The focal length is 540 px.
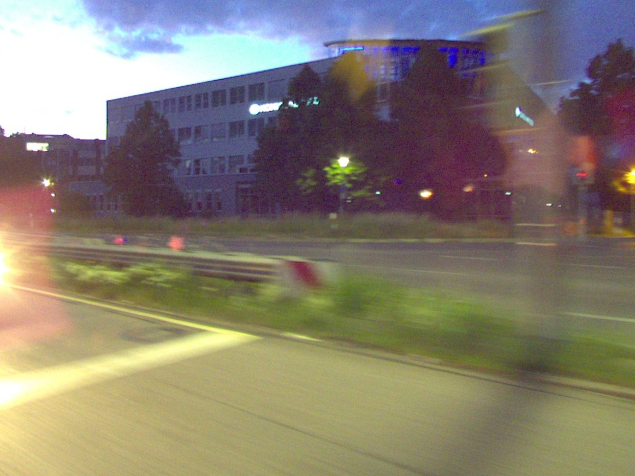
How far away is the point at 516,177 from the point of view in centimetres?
4007

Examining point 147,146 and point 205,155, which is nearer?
point 147,146

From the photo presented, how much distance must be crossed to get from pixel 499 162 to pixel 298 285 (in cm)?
3496

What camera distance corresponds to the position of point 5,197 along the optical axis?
53.4m

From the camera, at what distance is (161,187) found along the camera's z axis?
56563mm

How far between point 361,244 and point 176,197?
30.6 meters

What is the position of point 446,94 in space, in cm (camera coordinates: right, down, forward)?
(803, -884, 3503)

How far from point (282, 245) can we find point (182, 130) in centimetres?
4493

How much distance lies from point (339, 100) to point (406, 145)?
5119 mm

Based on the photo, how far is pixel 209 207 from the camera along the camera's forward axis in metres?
49.0

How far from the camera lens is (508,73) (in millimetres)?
5525

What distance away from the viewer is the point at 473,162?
1384 inches

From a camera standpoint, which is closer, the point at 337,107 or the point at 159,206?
the point at 337,107

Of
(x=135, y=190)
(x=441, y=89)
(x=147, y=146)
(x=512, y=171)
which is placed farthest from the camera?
(x=135, y=190)

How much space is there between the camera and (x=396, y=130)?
37.3 m

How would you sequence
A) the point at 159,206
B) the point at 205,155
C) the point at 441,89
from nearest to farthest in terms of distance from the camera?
the point at 441,89
the point at 159,206
the point at 205,155

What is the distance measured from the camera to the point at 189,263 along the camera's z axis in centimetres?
875

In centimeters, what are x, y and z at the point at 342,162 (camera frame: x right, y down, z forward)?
(142, -443, 3309)

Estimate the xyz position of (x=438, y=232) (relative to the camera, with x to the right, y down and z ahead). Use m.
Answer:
(4.78, -0.23, 22.56)

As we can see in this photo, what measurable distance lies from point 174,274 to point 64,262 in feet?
11.7

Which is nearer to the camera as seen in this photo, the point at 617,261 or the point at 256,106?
the point at 617,261

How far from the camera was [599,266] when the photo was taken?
565 inches

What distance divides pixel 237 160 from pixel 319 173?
25629 mm
